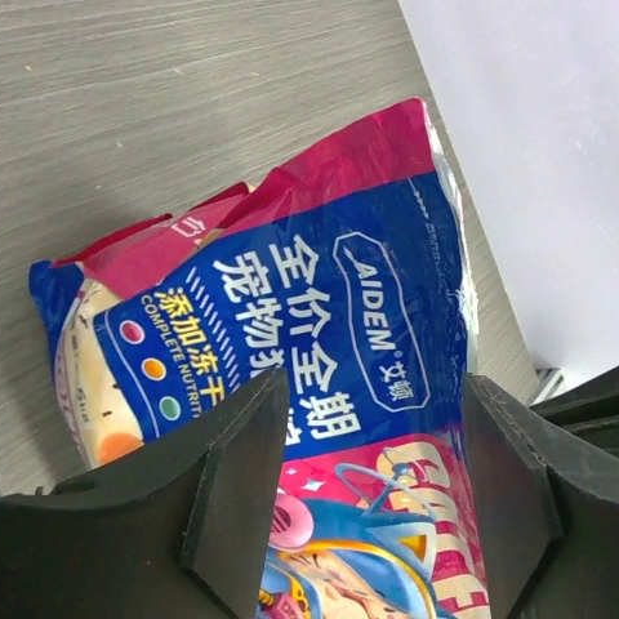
Operator: tool tip to the pet food bag located at <301, 277>, distance please
(in millimetres) Format: JSON
Robot: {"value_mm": 82}
